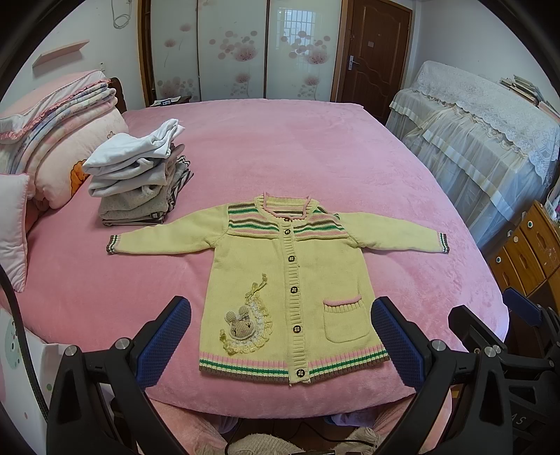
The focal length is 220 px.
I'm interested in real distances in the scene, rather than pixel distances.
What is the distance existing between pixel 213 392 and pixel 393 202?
62.9 centimetres

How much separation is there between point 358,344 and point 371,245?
220 mm

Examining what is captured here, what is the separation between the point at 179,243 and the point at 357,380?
439mm

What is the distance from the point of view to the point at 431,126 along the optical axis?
1.081 metres

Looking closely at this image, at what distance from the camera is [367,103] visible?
238.6cm

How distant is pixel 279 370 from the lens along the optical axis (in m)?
0.277

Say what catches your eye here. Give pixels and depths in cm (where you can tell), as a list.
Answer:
- cardigan (287, 277): 38.7 cm
- bed (315, 151): 74.8 cm
- bedding (60, 116)

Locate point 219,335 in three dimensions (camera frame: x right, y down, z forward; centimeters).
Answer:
(-9.4, 15.8, 31.2)

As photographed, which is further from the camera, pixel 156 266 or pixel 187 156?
pixel 187 156

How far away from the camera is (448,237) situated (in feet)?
1.572

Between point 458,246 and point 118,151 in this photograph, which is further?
point 458,246

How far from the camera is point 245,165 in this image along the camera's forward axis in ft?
2.165

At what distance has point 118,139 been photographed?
1.465 feet

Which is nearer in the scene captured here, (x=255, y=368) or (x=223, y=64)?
(x=255, y=368)

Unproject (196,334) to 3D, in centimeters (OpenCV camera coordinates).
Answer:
(-13.8, 16.2, 31.6)

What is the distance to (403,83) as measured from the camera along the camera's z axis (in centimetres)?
201.3

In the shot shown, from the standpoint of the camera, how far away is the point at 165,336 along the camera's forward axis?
0.078 metres

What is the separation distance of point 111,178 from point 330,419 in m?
0.689
